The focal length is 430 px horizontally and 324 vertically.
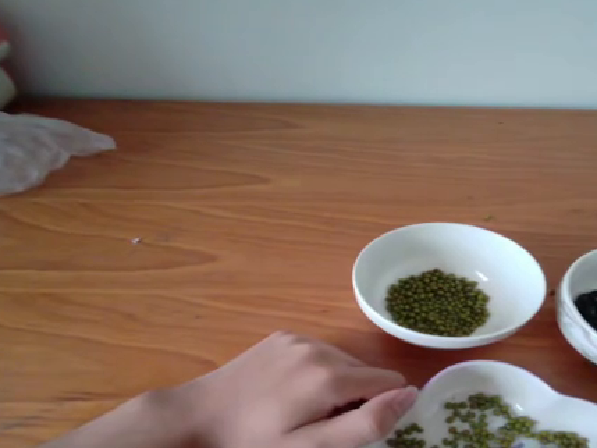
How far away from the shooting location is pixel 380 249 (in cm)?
27.9

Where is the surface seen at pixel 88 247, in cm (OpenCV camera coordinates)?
(-16.5, 2.9, 38.2)

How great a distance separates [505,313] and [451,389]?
75 mm

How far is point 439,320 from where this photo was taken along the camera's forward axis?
270mm

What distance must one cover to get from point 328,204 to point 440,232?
5.63 inches

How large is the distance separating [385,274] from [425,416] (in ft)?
0.405

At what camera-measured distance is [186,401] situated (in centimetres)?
21.6

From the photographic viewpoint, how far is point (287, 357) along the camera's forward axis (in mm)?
213

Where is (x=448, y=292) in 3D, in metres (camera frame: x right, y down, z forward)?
(0.106, 0.063, 0.288)

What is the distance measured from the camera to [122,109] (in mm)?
591

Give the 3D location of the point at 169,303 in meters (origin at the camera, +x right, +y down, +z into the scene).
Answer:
(-0.091, 0.078, 0.322)

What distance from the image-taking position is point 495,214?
0.367 m

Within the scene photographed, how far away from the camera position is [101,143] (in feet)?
1.593

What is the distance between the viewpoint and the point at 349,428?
0.181 metres

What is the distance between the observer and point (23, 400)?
0.889 ft
